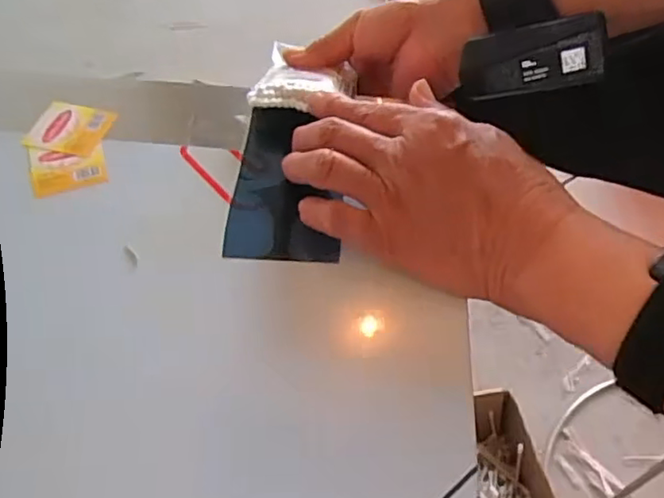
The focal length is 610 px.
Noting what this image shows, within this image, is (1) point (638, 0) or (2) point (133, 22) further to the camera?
(2) point (133, 22)

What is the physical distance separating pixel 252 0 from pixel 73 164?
1006 mm

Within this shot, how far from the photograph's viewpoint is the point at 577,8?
319mm

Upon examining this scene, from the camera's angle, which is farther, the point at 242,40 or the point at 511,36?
the point at 242,40

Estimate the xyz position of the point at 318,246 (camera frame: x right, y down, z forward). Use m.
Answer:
(-0.007, -0.001, 0.310)

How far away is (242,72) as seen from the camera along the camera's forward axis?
4.052ft

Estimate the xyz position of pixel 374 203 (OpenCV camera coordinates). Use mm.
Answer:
(20, -22, 294)

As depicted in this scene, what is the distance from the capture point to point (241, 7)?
123.6 cm

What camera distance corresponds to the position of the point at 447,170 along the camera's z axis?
0.927 feet

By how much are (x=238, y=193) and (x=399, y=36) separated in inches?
5.69

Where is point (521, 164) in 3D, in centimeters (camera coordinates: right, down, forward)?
(8.8, -3.9, 28.3)

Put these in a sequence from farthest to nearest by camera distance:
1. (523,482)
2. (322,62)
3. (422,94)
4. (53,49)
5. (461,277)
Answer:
(53,49), (523,482), (322,62), (422,94), (461,277)

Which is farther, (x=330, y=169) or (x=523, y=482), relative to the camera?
(x=523, y=482)

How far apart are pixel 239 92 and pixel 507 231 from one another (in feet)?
0.656

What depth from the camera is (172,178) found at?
350 mm

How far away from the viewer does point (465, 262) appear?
293 mm

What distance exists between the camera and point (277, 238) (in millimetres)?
318

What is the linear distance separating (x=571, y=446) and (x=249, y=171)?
1.837 ft

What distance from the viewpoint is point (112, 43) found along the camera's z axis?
3.819ft

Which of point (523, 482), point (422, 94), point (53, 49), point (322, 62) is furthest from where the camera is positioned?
point (53, 49)

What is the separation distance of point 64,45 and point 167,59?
18.9cm

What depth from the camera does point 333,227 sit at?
0.300 meters

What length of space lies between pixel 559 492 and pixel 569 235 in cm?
52.5
